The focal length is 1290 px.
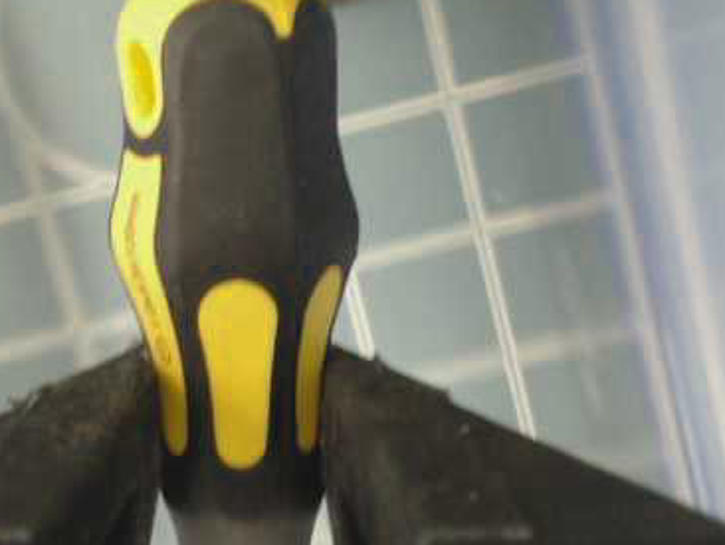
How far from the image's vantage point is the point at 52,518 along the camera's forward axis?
92 mm

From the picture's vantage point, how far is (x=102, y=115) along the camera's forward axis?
23.2 cm

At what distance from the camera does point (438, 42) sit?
0.764ft

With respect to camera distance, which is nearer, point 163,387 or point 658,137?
point 163,387

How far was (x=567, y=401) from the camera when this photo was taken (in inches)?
9.56

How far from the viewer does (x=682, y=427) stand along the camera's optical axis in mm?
244

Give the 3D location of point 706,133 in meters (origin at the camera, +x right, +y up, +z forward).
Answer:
(0.061, 0.025, 0.237)

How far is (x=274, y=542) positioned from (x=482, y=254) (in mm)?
116

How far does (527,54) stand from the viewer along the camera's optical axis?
0.23m

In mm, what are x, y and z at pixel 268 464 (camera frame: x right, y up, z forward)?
(-9, -19, 129)

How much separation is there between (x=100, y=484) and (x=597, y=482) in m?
0.04

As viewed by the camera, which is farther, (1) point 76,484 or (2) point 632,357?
(2) point 632,357

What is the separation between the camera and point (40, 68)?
0.23 m

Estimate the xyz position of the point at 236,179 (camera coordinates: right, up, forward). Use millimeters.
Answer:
(-12, 9, 119)

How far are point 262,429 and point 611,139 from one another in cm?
12.8

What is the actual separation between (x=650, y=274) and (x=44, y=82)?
0.379ft

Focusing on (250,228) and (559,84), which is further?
(559,84)

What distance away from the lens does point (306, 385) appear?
0.423 ft

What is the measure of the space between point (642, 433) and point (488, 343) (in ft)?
0.11

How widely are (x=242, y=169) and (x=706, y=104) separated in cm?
13.9

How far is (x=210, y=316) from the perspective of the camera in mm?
122
